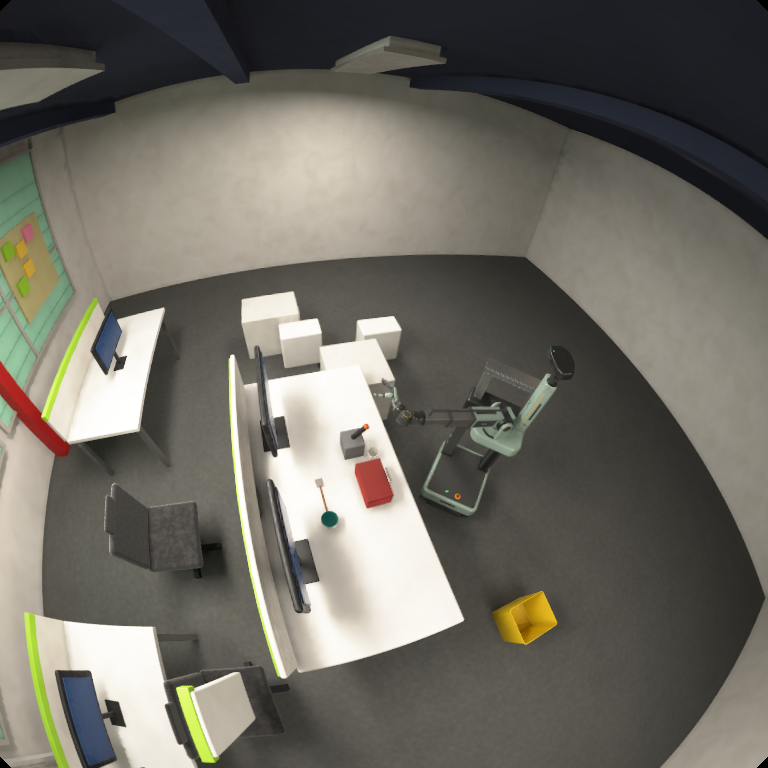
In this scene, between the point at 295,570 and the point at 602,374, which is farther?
the point at 602,374

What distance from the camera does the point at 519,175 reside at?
4.865m

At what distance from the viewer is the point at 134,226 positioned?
340.9 centimetres

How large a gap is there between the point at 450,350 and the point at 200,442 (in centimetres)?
307.2

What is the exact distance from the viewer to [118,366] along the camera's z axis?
2291 millimetres

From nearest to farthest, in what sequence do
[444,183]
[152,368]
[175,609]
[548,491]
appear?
[175,609], [548,491], [152,368], [444,183]

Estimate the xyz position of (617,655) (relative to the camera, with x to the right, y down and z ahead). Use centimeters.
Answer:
(217.0, 252.3, 165.4)

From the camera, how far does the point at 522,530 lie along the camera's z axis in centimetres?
254.7

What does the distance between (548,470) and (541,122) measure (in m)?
5.881

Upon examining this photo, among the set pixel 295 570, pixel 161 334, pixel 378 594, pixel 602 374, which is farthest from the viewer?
pixel 602 374

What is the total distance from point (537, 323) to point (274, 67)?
5281mm

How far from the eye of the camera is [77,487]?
2.117 m

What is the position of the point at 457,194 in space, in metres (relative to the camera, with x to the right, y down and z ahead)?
(1.299, -3.350, 4.930)

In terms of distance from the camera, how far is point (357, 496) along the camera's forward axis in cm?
187.2

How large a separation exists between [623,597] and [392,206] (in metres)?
6.157

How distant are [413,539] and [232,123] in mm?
5047

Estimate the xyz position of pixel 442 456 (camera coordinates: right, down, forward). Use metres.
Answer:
(0.504, 0.624, 2.702)

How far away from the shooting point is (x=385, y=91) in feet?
10.642

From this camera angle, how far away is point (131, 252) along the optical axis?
367.0cm

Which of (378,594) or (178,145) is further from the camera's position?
(178,145)

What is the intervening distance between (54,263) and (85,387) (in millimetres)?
2041

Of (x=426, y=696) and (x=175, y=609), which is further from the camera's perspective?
(x=175, y=609)

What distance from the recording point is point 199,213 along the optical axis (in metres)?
3.766
